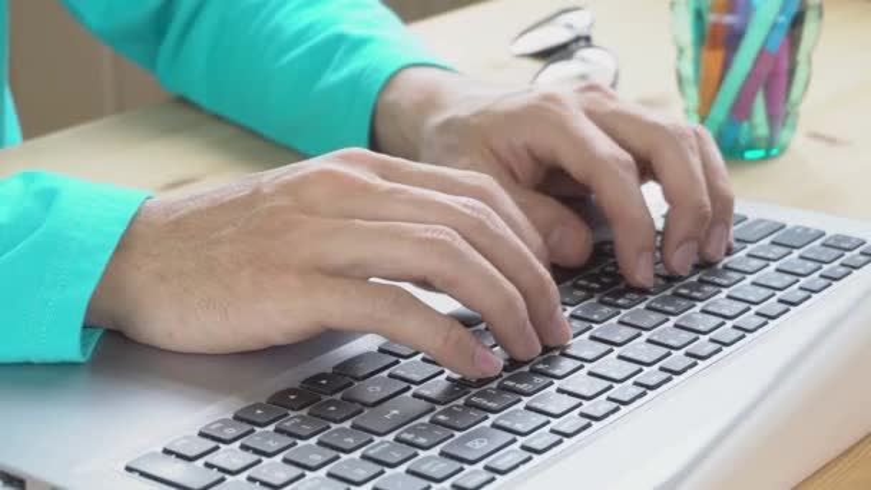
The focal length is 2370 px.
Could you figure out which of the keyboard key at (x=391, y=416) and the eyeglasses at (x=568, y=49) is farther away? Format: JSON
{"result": "eyeglasses"}

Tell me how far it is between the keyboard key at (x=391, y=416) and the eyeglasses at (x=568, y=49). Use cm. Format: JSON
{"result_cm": 49.7}

